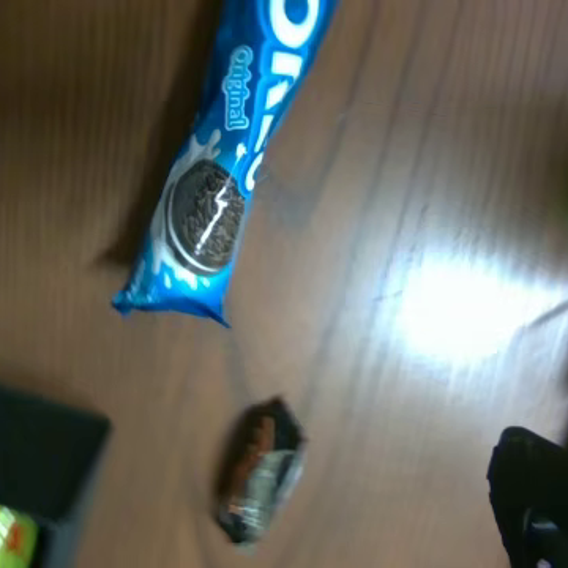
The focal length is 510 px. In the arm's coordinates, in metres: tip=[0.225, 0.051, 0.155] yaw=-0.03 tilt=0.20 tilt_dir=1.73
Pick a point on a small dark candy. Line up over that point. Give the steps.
Small dark candy: at (261, 474)
Going straight down, the gripper lands at: (254, 272)
Gap right in the picture ≈ 0.005 m
Gap up in the picture ≈ -0.101 m
Picture right, in the arm's axes = (cos(yaw), sin(yaw)) = (cos(-0.03), sin(-0.03)) = (1.000, -0.030)
Picture up, in the arm's axes = (-sin(yaw), cos(yaw)) = (0.030, 1.000)
Move = gap right × picture right + gap up × picture up = 0.005 × (1.000, -0.030) + (-0.101) × (0.030, 1.000) = (0.002, -0.101) m
New position = tip + move = (0.225, 0.051) + (0.002, -0.101) = (0.227, -0.050) m
Length of the move = √(0.002² + (-0.101)²) = 0.101 m
Already lined up (within 0.02 m)? 0.101 ≥ 0.02, so no
